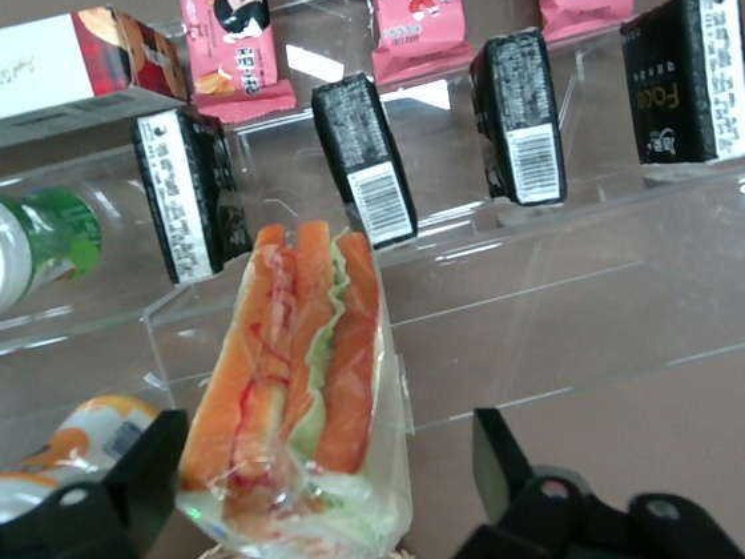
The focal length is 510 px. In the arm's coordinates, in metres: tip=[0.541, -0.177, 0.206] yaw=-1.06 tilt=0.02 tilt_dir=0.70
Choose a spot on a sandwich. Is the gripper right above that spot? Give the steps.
Sandwich: at (297, 361)
Spot straight below the gripper: (335, 416)
Offset right in the picture ~ -0.011 m
Offset up in the picture ~ 0.020 m
Picture right, in the arm's axes = (cos(yaw), sin(yaw)) = (cos(-1.06), sin(-1.06)) = (0.489, -0.872)
Picture up, in the arm's axes = (-sin(yaw), cos(yaw)) = (0.872, 0.489)
Move = offset right * picture right + offset up * picture up = -0.011 * (0.489, -0.872) + 0.020 * (0.872, 0.489) = (0.012, 0.019) m
Target = tip + move = (0.541, -0.177) + (0.012, 0.019) = (0.553, -0.158) m
Length of the move = sqrt(0.012**2 + 0.019**2) = 0.022 m
Lined up (within 0.02 m)? 0.022 >= 0.02, so no
